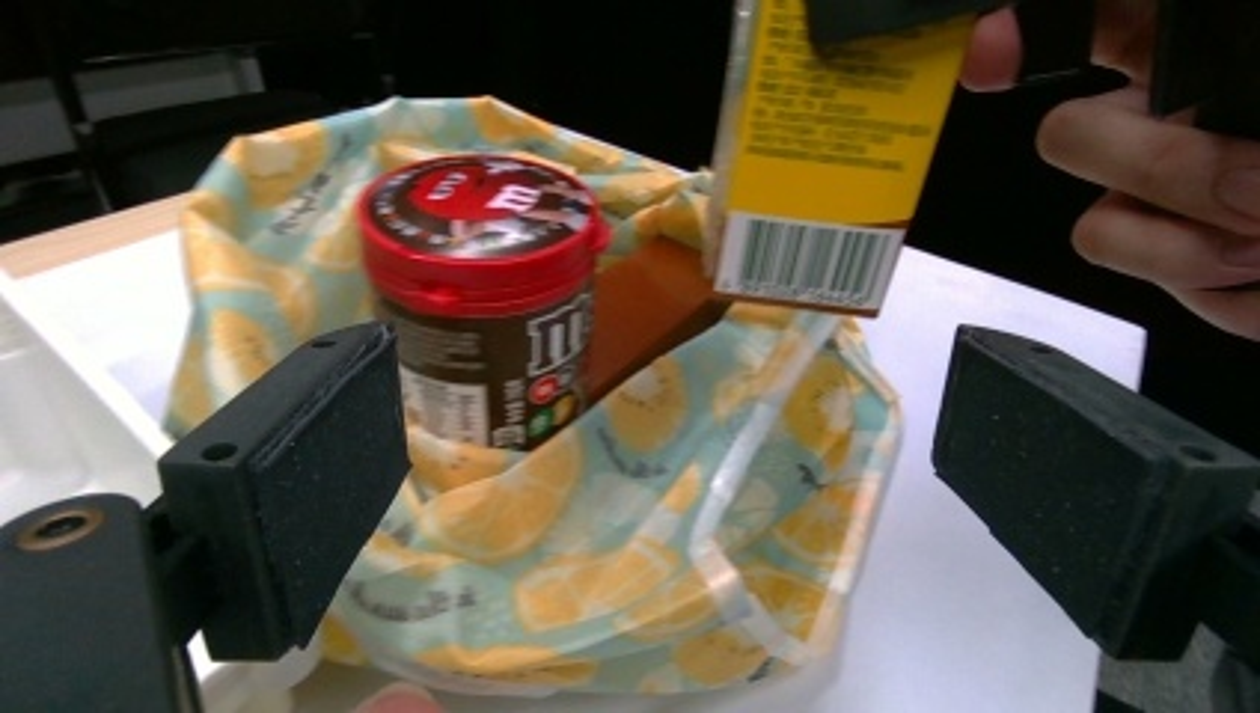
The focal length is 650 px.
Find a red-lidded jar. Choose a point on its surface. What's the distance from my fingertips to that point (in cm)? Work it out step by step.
Where the fingertips would meet: pixel (687, 368), depth ≈ 11.2 cm
Red-lidded jar: pixel (482, 230), depth ≈ 16.0 cm
Forward = object depth - fingertip depth = 16.0 - 11.2 = 4.8 cm
Right of the fingertips ≈ -4.6 cm
Down from the fingertips ≈ -3.3 cm
Straight-line distance = sqrt(forward^2 + right^2 + down^2) = sqrt(4.8^2 + (-4.6)^2 + (-3.3)^2) = 7.4 cm
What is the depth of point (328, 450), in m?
0.077
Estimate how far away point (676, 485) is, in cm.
19.4
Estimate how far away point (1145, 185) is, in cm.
16.1
